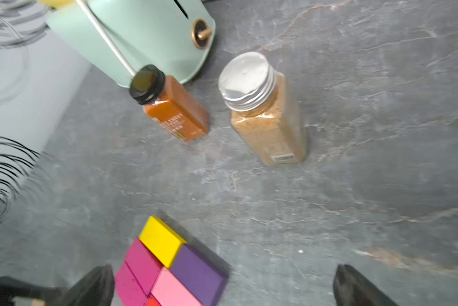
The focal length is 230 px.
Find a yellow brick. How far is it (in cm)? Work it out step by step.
Location: (158, 238)
Opposite edges: (151, 252), (171, 228)
Apparent size = sqrt((171 - 151)^2 + (252 - 228)^2) = 31 px
Actual size ≈ 3.5 cm
Depth = focal length * actual size / apparent size = 230 * 3.5 / 31 = 26.0 cm
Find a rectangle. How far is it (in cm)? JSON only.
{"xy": [179, 303], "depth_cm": 23.4}
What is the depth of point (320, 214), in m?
0.22
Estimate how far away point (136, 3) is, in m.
0.27
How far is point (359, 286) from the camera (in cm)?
8.2
